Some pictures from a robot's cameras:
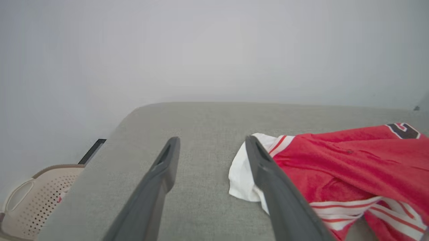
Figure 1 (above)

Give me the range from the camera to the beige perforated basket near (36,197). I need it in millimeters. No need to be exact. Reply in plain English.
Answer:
About 512 millimetres.
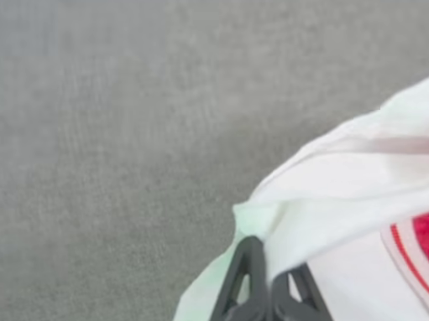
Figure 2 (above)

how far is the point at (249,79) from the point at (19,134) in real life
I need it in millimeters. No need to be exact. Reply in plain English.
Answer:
Close to 132 millimetres.
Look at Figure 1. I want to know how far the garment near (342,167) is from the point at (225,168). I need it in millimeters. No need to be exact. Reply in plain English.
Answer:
159 millimetres
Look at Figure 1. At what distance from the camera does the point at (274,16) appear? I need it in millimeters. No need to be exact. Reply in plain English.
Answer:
Close to 444 millimetres.
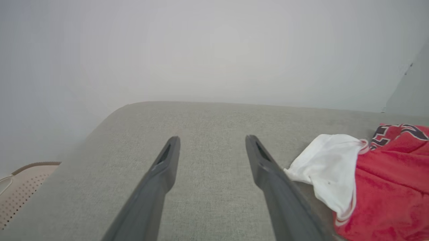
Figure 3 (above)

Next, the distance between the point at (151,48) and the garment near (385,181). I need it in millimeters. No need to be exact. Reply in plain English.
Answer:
635 millimetres
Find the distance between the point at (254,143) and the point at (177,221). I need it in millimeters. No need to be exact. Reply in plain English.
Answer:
Looks like 179 millimetres.
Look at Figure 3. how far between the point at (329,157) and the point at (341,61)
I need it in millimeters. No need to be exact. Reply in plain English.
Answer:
Estimated: 501 millimetres.
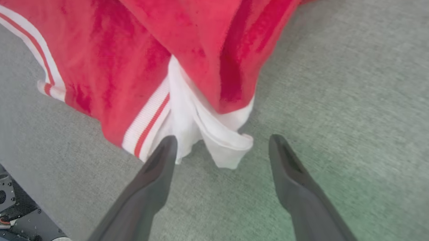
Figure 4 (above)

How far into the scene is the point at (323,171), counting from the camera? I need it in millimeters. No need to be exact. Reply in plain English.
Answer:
I'd say 122 millimetres.
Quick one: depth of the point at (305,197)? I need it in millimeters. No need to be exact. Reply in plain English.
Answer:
75 millimetres or so.
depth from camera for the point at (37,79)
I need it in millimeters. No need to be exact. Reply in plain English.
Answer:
Looks like 183 millimetres.
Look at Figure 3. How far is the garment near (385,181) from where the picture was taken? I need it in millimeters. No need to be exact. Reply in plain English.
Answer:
The camera is 210 millimetres from the garment near (385,181).
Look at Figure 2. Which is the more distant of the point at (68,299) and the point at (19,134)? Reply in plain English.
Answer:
Probably the point at (19,134).
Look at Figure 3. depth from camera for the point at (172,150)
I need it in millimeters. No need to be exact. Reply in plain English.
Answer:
Approximately 88 millimetres.
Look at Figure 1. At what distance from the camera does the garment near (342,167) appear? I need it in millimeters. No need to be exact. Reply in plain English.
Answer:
The camera is 195 millimetres from the garment near (342,167).
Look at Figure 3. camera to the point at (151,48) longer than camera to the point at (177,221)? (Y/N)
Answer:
Y
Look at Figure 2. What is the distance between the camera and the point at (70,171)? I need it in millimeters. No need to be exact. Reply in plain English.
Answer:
About 231 millimetres from the camera.
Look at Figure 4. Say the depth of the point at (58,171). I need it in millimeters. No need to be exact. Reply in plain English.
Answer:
Roughly 167 millimetres from the viewpoint.
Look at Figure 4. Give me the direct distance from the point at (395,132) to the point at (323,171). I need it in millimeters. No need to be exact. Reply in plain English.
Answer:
Somewhere around 42 millimetres.
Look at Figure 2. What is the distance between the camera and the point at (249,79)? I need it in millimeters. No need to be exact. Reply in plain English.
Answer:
Estimated at 245 millimetres.
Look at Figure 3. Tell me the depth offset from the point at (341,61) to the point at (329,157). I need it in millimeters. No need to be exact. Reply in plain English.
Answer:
Estimated -328 millimetres.
